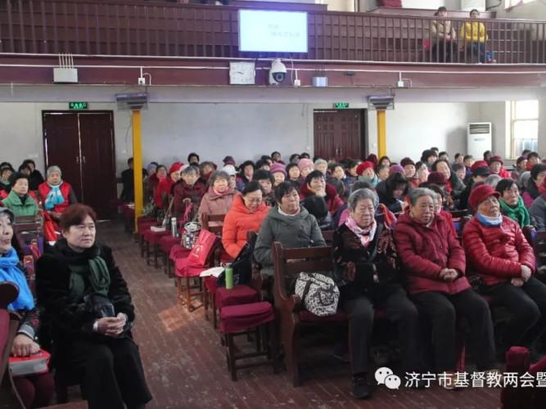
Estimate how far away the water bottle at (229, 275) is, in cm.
461.7
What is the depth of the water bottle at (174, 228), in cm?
719.5
